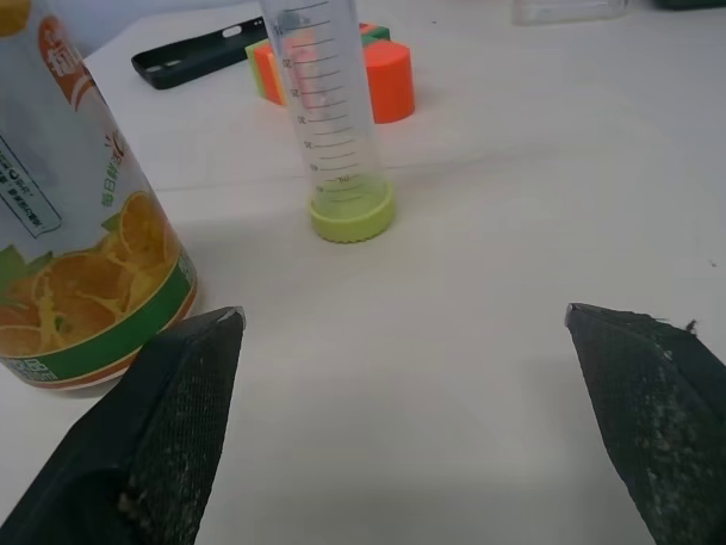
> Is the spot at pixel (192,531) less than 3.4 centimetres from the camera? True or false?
false
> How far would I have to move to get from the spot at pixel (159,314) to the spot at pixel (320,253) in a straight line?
Straight line: 6.9 centimetres.
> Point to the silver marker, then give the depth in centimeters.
I don't see a silver marker.
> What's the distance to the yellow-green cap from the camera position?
I'd estimate 19.1 centimetres.
